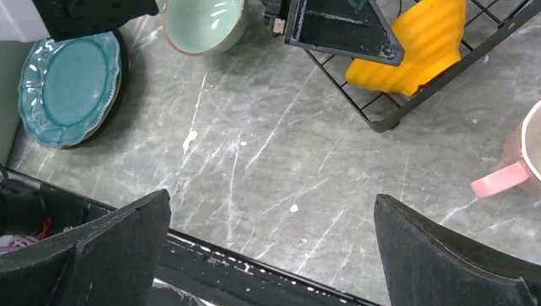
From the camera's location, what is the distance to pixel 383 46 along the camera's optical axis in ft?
0.843

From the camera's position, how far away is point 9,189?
0.596 meters

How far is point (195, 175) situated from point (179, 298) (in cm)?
15.9

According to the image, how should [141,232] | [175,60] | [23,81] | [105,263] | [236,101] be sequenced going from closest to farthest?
[105,263], [141,232], [236,101], [175,60], [23,81]

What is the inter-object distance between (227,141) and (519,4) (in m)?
0.345

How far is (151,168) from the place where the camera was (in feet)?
1.710

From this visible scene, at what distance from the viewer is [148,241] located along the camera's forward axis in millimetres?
128

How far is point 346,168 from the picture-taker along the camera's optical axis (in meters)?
0.414

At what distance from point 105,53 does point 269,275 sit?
39.2cm

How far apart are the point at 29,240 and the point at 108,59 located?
298 millimetres

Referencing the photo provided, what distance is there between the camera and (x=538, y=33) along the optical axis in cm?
35.7

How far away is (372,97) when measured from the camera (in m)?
0.411

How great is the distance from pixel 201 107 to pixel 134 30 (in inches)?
7.32

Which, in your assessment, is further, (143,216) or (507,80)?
(507,80)

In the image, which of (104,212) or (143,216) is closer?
(143,216)

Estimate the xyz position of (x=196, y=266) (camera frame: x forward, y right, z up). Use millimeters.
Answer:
(470, -95, -146)

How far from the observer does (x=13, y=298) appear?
0.066m

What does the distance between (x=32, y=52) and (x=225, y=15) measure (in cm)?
34.0

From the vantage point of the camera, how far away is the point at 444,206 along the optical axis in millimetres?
369

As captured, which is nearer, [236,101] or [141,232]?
[141,232]

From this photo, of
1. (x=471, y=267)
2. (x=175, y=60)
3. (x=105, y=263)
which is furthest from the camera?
(x=175, y=60)

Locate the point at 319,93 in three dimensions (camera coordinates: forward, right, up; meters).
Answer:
(0.439, 0.059, 0.072)

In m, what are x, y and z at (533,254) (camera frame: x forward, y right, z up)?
(0.334, 0.250, -0.097)
